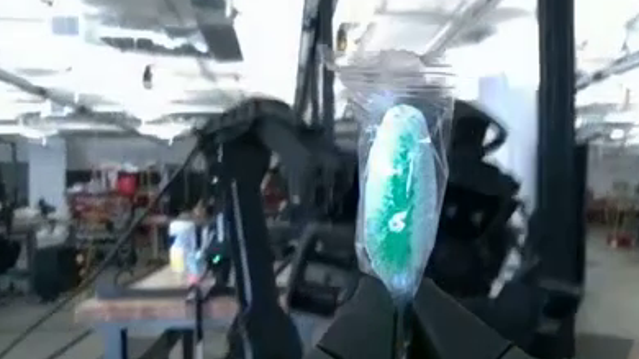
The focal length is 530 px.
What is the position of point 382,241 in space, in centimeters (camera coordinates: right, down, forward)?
(1.2, 1.2, 10.0)

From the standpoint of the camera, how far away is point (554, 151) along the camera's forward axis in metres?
0.61

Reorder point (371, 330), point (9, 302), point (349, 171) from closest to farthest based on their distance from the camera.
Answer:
1. point (371, 330)
2. point (349, 171)
3. point (9, 302)

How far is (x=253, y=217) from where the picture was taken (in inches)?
24.73

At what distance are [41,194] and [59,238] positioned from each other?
1.437 feet

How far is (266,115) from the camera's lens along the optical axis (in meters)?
0.57

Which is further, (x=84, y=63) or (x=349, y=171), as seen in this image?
(x=84, y=63)

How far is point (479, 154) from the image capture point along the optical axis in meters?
0.34

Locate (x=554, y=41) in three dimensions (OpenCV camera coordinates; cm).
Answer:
(27.3, -15.9, 61.4)

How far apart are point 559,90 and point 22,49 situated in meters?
5.16

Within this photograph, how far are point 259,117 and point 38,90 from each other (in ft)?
16.95

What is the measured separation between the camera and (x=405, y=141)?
107 mm

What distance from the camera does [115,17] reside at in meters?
4.58

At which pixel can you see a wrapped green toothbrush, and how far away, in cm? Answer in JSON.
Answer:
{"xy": [400, 194], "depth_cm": 10.3}

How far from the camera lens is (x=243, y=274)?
0.61m

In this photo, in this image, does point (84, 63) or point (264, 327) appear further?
point (84, 63)

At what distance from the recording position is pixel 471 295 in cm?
32.6

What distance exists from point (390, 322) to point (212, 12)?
176.36 inches
